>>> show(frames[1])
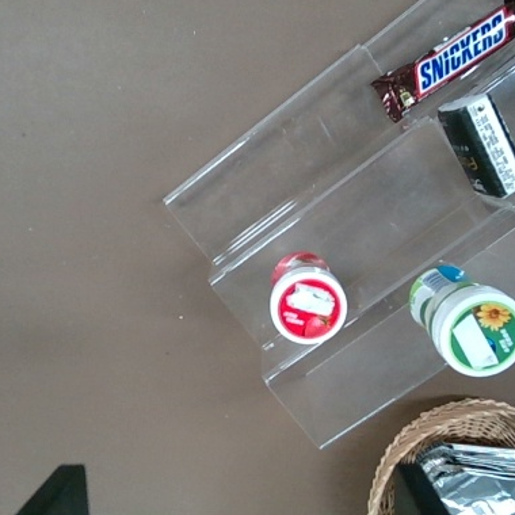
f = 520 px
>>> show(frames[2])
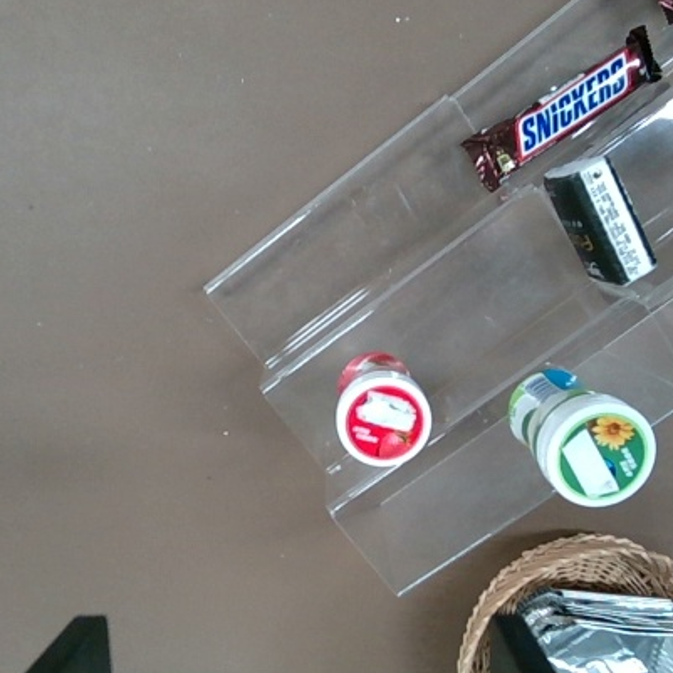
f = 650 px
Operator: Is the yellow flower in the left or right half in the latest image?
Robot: Right.
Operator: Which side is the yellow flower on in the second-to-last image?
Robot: Right.
